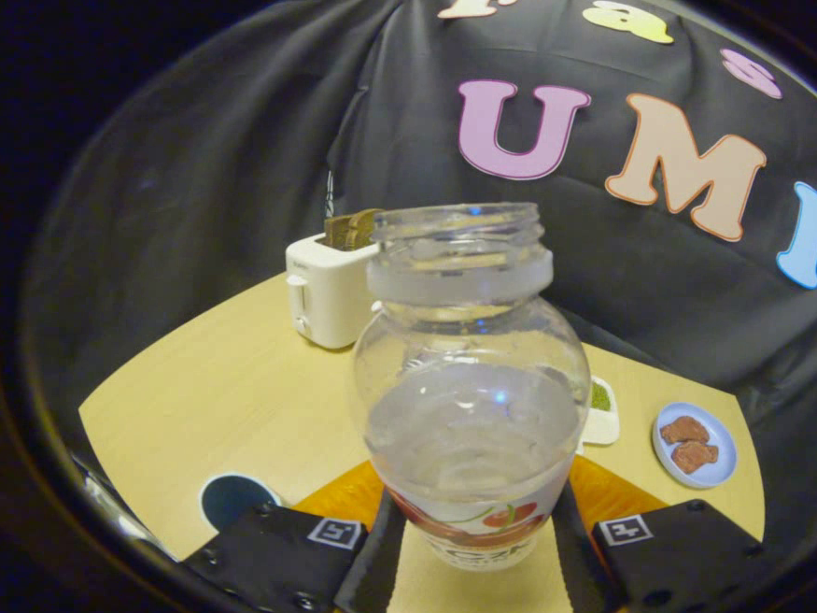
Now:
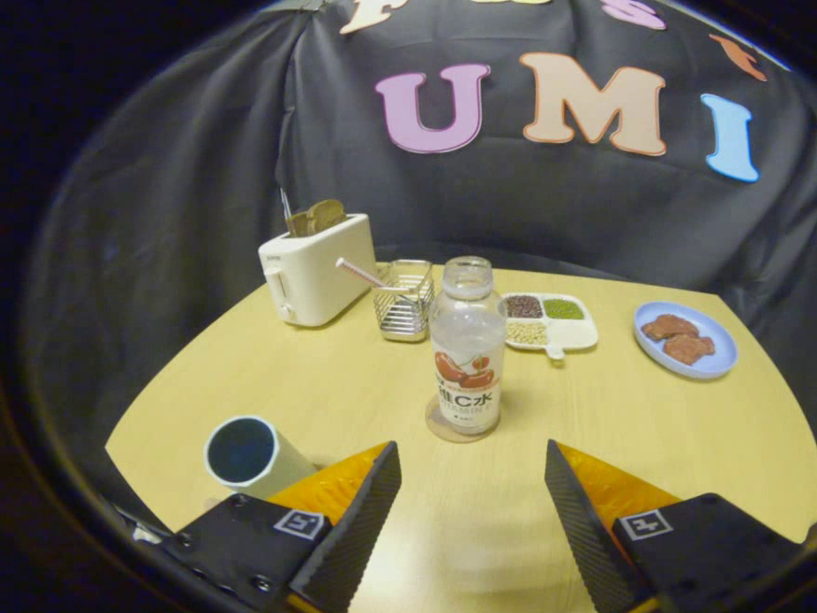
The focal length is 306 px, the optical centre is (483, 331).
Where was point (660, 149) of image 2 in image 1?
[736, 236]
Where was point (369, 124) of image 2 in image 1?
[441, 126]
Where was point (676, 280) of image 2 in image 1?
[703, 374]
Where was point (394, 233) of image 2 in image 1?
hidden
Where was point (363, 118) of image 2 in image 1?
[437, 117]
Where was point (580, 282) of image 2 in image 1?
[612, 362]
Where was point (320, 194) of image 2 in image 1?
[369, 191]
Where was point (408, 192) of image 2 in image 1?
hidden
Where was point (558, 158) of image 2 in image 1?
[631, 219]
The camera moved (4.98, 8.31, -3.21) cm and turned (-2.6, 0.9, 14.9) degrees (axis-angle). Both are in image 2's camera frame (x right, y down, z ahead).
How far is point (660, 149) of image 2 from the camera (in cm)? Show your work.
Match in image 1: (736, 236)
Lens distortion: too large to triangulate
Depth by eye ≈ 47.3 cm
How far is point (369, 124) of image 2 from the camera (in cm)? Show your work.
Match in image 1: (441, 126)
Lens distortion: too large to triangulate
Depth by eye ≈ 58.9 cm
